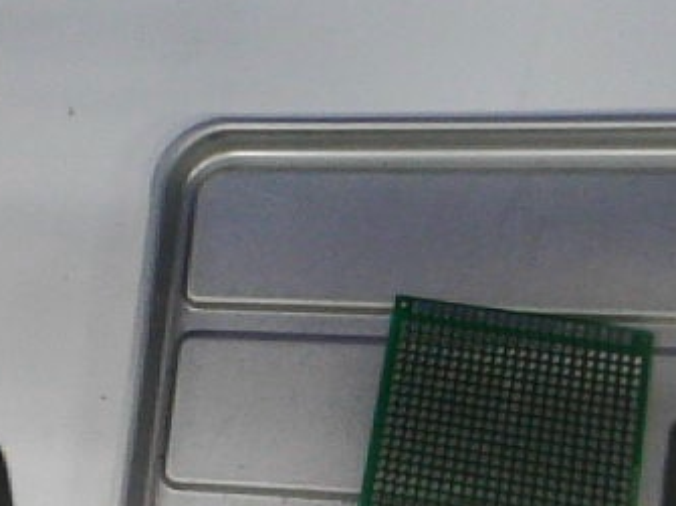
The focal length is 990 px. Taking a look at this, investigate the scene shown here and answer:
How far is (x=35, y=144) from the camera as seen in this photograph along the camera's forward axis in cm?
27.6

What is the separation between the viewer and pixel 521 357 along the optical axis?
9.27 inches

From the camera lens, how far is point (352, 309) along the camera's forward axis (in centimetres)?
24.7

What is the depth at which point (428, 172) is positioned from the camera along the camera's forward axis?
0.26 m

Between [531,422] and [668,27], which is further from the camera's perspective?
[668,27]

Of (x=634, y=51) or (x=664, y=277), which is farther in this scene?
(x=634, y=51)

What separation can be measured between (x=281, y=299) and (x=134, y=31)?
0.303 ft

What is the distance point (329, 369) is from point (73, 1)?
0.440 ft

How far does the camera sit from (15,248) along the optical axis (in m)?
0.27

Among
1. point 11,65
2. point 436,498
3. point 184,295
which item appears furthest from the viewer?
point 11,65

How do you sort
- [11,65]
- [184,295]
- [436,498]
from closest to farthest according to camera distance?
[436,498]
[184,295]
[11,65]

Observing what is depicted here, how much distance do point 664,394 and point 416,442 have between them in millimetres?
58

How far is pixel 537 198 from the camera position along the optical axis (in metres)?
0.25

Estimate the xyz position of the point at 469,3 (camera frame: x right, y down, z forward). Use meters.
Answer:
(0.035, -0.068, 0.270)

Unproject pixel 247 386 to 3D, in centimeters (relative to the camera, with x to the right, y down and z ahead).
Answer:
(-2.2, 3.3, 24.4)

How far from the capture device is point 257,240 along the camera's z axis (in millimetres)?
256

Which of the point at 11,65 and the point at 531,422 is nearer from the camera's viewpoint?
the point at 531,422

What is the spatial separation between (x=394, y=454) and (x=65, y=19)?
0.514 ft

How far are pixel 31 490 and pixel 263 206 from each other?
0.300 feet

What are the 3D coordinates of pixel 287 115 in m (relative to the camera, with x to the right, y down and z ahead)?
(-0.014, -0.037, 0.267)

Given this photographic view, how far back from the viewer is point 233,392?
24.5 cm

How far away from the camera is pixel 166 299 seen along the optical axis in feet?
0.83

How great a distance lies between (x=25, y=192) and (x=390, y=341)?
11.0 centimetres
